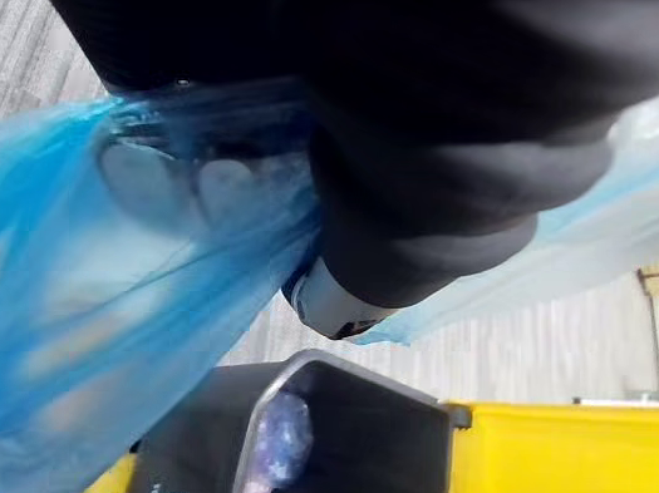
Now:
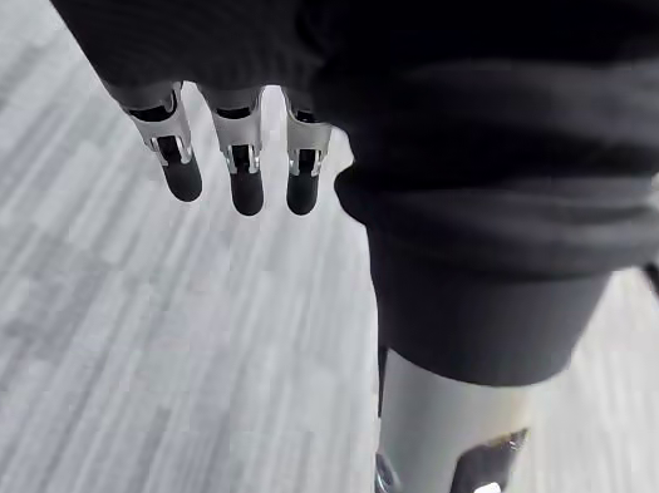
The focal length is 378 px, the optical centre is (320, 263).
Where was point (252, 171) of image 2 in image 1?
moved
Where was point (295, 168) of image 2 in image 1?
moved
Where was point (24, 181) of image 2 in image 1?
out of view
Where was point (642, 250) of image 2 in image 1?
moved
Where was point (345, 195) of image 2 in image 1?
on the gripper
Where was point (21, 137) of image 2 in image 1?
out of view
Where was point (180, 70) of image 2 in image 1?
on the gripper
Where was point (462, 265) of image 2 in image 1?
on the gripper
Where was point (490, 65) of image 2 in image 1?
on the gripper
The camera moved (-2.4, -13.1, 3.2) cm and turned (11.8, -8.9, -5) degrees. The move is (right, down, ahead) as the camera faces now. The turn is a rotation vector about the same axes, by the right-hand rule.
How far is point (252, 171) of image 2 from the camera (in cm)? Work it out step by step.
Match in image 1: it moved, so can't triangulate
Estimated depth ≈ 16.8 cm
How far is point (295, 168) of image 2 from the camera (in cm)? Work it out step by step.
Match in image 1: it moved, so can't triangulate
Estimated depth ≈ 18.2 cm
